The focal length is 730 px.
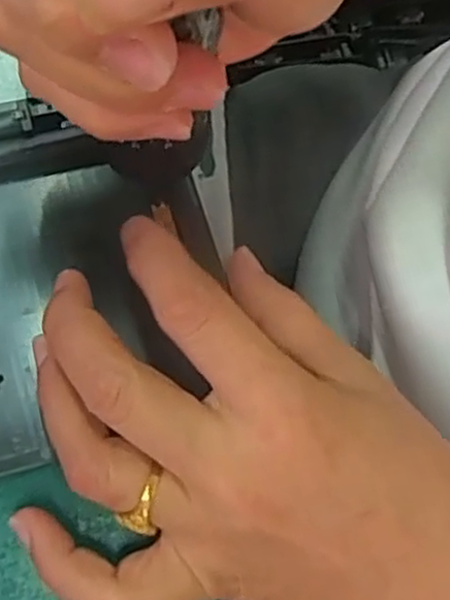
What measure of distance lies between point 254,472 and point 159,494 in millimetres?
31

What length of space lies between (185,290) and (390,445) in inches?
2.75

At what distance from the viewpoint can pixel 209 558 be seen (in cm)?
22.2

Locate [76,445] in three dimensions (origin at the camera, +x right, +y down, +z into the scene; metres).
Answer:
(-0.044, 0.042, 0.216)

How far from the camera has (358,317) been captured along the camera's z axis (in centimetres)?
35.3

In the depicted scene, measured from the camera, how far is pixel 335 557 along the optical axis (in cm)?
21.0

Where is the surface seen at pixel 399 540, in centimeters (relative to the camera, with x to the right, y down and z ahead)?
(4.4, 6.2, 21.1)

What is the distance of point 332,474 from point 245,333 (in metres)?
0.042

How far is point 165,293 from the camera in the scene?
21.2cm

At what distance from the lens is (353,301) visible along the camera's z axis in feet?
1.178

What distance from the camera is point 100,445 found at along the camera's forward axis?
217mm

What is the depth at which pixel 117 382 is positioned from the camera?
207 millimetres

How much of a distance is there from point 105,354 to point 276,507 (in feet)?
0.201

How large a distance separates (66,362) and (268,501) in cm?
6.8

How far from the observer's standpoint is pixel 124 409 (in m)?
0.207

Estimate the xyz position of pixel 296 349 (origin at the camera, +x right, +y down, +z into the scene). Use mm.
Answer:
(22, 15, 247)

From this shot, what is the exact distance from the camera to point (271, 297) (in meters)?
0.260
